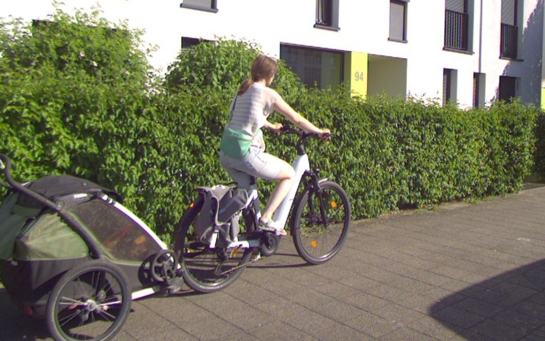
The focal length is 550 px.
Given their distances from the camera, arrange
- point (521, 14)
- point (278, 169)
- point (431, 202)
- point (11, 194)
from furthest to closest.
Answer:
point (521, 14), point (431, 202), point (278, 169), point (11, 194)

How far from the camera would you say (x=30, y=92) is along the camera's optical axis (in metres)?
4.33

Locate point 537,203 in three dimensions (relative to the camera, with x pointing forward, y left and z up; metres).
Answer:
(8.32, -4.07, -0.47)

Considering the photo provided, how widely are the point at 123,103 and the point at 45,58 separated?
1200 mm

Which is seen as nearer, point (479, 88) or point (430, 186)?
point (430, 186)

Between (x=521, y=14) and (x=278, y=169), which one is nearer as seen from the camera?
(x=278, y=169)

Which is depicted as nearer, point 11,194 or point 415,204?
point 11,194

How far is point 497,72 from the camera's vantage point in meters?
15.8

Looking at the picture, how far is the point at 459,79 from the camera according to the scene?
1463 cm

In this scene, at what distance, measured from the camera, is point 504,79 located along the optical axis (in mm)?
16478

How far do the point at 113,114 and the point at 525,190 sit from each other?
7.52 metres

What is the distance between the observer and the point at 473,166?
8.50m

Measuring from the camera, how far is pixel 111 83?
219 inches

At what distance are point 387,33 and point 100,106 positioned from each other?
9.22 m

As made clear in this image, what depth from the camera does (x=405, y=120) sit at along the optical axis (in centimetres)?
727

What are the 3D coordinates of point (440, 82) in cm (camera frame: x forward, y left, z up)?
(1401, -440, 221)

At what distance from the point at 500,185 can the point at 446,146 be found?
2.12 meters

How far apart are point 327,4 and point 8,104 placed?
8582 millimetres

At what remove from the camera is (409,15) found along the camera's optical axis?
511 inches

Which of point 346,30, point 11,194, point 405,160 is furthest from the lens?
point 346,30

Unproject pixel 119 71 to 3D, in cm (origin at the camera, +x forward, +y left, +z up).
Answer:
(576, 161, 101)

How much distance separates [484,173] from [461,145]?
1.11 m

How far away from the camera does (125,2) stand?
8467 mm
